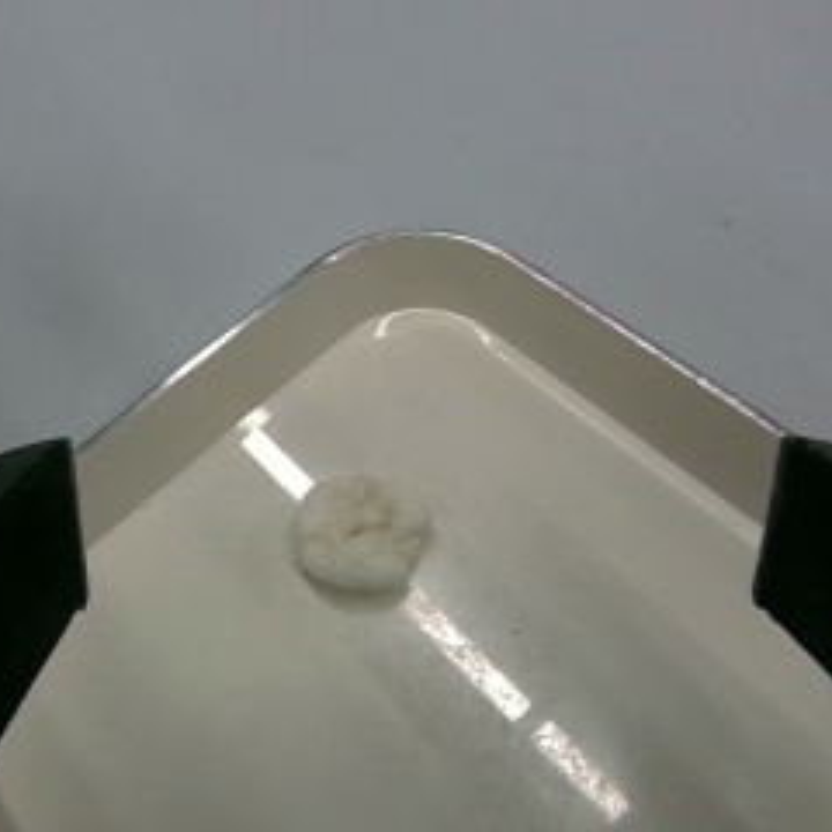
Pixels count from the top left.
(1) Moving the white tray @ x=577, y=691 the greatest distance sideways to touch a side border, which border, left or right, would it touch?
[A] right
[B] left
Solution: [B]
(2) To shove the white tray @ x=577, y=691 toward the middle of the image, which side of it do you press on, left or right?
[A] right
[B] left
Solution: [A]
